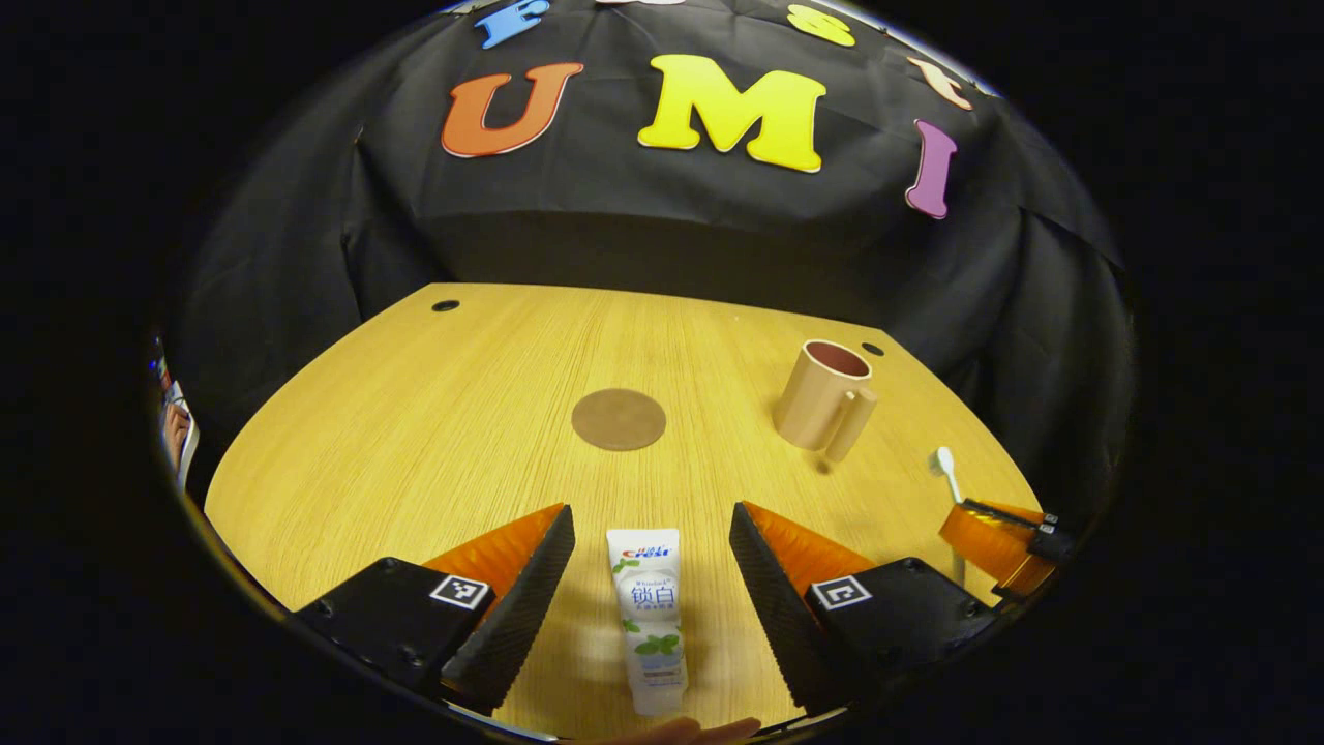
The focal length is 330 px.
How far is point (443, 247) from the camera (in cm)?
51.5
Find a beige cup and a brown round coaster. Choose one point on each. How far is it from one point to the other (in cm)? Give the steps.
Beige cup: pixel (824, 407), depth ≈ 26.6 cm
Brown round coaster: pixel (618, 417), depth ≈ 31.0 cm
Gap in the image plane ≈ 18.6 cm
Depth gap = 31.0 − 26.6 = 4.4 cm
Total distance = √(gap in the image plane² + depth gap²) = √(18.6² + 4.4²) = 19.1 cm
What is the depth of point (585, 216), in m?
0.507
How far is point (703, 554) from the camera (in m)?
0.197
